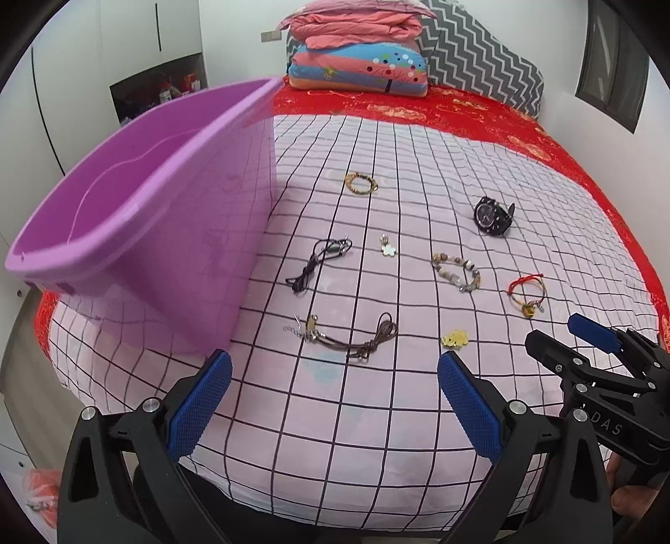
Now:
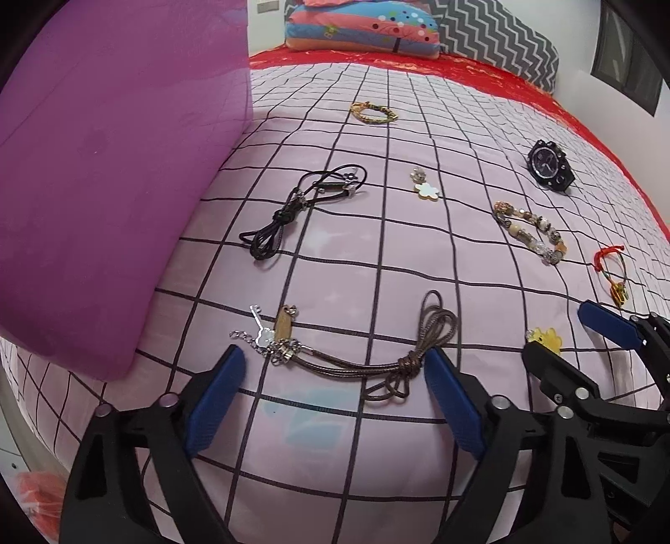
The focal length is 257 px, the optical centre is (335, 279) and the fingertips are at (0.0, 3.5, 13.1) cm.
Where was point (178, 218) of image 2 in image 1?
[245, 265]
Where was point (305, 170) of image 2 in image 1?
[317, 238]
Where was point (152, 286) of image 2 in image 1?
[237, 306]
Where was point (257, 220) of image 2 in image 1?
[293, 271]
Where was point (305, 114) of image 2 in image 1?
[313, 184]
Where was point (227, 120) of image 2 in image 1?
[260, 188]
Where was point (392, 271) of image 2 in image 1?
[363, 299]
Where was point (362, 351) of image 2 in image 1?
[347, 336]
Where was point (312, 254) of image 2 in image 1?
[323, 290]
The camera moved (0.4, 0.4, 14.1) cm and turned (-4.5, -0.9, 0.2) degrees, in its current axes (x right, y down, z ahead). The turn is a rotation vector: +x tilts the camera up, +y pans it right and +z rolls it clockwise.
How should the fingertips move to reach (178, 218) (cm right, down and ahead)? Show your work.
Same point in image 1: (245, 265)
Lens distortion: too large to triangulate
Depth by eye ≈ 13.8 cm
Right of the camera ≈ -10.0 cm
Down from the camera ≈ -3.9 cm
From the fingertips = (right, down, depth) − fingertips = (-10.0, -3.9, 13.8) − (0.0, 3.5, 13.1) = (-10.0, -7.4, 0.7) cm
Between the fingers? no
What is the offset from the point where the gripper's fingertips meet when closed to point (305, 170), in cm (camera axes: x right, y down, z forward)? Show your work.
Same point in image 1: (317, 238)
Lens distortion: too large to triangulate
Depth by eye ≈ 18.4 cm
Right of the camera ≈ -2.3 cm
Down from the camera ≈ -8.4 cm
From the fingertips = (right, down, depth) − fingertips = (-2.3, -8.4, 18.4) − (0.0, 3.5, 13.1) = (-2.3, -11.9, 5.3) cm
Between the fingers? no
